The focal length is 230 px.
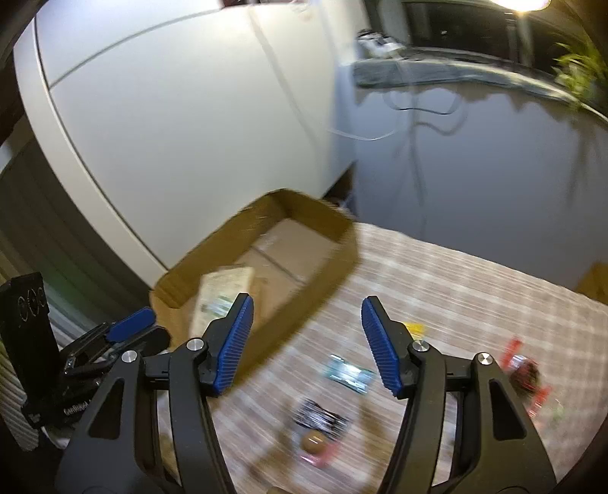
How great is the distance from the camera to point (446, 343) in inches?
7.63

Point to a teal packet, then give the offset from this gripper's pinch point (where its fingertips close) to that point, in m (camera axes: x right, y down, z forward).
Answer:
[350,374], offset (0.043, 0.097, 0.072)

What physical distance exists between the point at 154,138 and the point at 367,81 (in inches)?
20.64

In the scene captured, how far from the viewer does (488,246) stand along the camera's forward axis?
59.8 centimetres

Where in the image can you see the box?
(334, 243)

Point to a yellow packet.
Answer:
(414, 328)

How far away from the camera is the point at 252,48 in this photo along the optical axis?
0.318 m

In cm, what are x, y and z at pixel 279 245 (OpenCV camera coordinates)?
(-3.9, 0.9, 35.2)

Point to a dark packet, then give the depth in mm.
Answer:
[321, 418], 171 mm

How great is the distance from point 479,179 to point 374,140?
0.332 m

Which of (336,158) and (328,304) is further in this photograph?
(336,158)

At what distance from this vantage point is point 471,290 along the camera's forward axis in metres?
0.222

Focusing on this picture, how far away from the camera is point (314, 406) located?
0.183m

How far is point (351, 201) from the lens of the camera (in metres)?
0.834

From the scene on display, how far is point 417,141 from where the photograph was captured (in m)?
0.553

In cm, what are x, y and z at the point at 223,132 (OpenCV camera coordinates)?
(-13.8, -18.0, 34.7)

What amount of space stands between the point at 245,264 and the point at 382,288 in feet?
0.659

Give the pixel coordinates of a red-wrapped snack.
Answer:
(523, 374)

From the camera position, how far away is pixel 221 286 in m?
0.278

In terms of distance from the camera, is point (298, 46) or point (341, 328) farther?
point (298, 46)

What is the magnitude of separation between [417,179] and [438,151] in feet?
0.401

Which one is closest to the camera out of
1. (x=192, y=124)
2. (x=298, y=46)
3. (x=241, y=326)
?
(x=241, y=326)

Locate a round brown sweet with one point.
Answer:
(313, 442)
